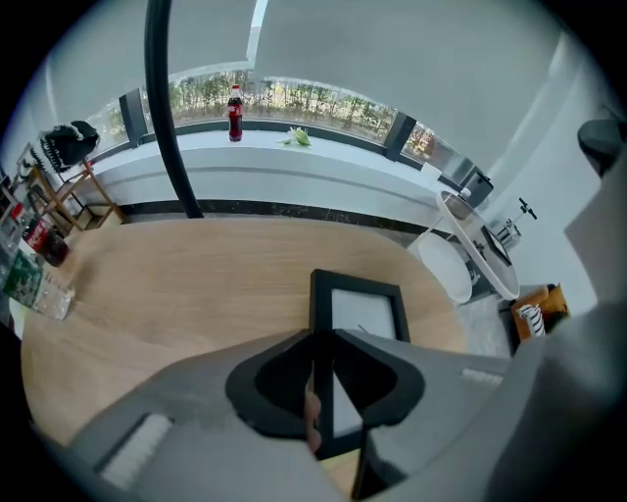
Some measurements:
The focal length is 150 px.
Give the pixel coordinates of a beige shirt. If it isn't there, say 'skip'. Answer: skip
